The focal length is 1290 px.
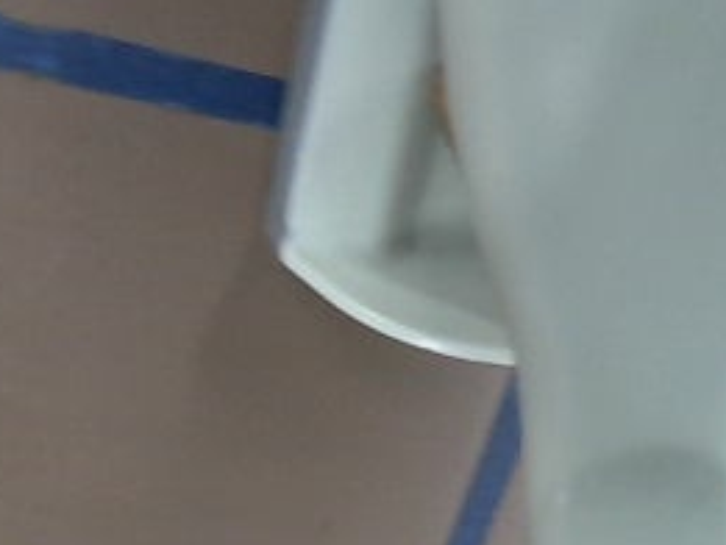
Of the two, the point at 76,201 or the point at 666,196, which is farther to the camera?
the point at 76,201

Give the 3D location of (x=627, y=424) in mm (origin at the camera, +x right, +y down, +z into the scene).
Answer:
(28, 16, 134)

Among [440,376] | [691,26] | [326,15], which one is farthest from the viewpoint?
[440,376]

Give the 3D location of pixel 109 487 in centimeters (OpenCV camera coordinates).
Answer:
(-5.0, 4.3, 26.8)

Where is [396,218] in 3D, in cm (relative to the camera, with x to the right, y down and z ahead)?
(0.7, -1.0, 25.0)

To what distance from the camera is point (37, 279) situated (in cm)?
25.2

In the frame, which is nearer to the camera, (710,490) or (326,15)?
(710,490)

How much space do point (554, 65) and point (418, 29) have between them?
11.0 cm

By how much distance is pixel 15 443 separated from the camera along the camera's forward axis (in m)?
0.264

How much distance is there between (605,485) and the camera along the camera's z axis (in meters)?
0.134

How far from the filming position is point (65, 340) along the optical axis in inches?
10.11

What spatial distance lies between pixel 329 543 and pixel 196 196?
0.080 metres

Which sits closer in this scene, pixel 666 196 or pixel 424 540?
pixel 666 196

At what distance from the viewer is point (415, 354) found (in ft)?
0.852

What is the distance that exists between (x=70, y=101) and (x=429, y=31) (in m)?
0.065

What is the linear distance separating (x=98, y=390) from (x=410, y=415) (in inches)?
2.40

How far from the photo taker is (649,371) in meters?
0.133

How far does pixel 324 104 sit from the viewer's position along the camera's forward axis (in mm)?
242

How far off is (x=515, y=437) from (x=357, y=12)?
0.305 ft

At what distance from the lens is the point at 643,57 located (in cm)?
12.9

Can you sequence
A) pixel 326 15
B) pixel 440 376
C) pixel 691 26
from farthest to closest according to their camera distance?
pixel 440 376 → pixel 326 15 → pixel 691 26

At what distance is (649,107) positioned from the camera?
130 millimetres

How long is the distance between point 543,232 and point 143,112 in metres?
0.125
